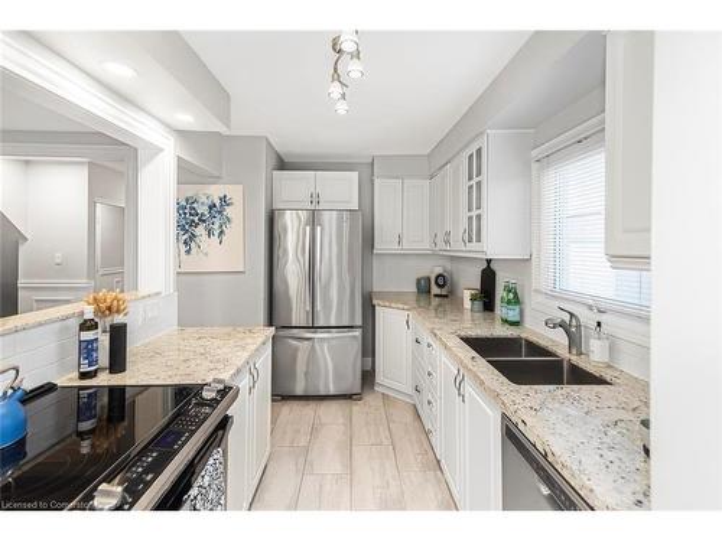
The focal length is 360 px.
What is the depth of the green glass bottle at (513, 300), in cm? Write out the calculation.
Endpoints: (513, 281), (513, 326)
Real size: about 30.7 cm
Size in pixels = 326 - 281 = 45 px
Depth = focal length * real size / size in pixels = 360 * 30.7 / 45 = 245.6 cm
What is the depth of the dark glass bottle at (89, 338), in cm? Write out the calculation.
Endpoints: (89, 306), (87, 379)
Real size: about 28.8 cm
Size in pixels = sqrt((89 - 87)^2 + (379 - 306)^2) = 73 px
Depth = focal length * real size / size in pixels = 360 * 28.8 / 73 = 142.0 cm
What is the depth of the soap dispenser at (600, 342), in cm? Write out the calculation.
Endpoints: (599, 320), (599, 363)
Real size: about 19.5 cm
Size in pixels = 363 - 320 = 43 px
Depth = focal length * real size / size in pixels = 360 * 19.5 / 43 = 163.3 cm
